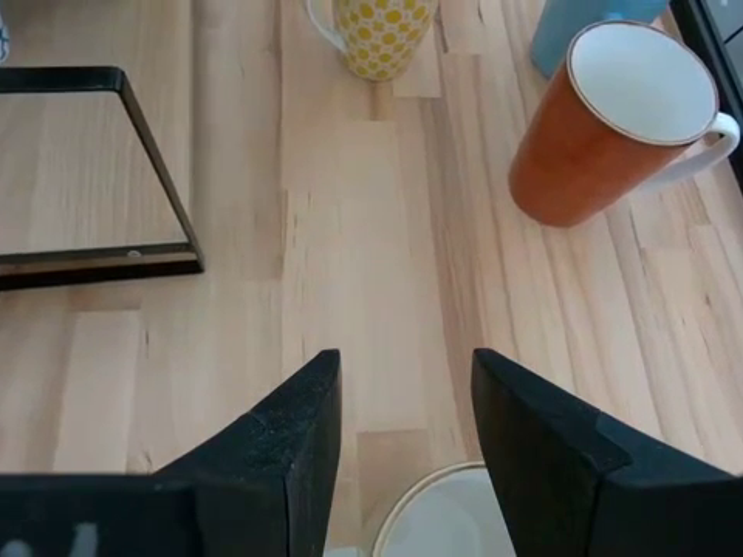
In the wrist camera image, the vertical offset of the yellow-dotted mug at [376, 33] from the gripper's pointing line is 96 mm up.
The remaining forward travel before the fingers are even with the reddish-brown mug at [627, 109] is 210 mm.
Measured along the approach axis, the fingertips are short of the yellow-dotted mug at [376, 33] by 309 mm.
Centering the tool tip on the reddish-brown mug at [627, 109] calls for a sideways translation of 139 mm right.
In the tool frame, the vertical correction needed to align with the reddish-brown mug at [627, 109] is 47 mm up.
